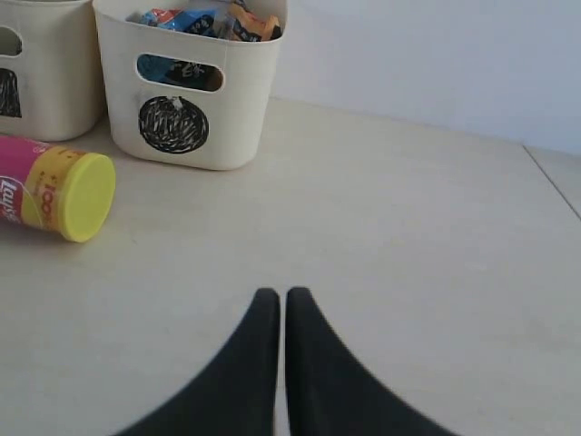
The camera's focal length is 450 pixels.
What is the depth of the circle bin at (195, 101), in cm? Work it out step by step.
Physical size ≈ 15.9 cm
Edge pixels: (105, 85), (270, 85)
Size in pixels = 270 − 105 = 165 px
Distance from the camera = focal length × physical size / size in pixels = 450 × 15.9 / 165 = 43.4 cm
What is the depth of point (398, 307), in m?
0.371
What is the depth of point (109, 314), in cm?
31.7
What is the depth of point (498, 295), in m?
0.404
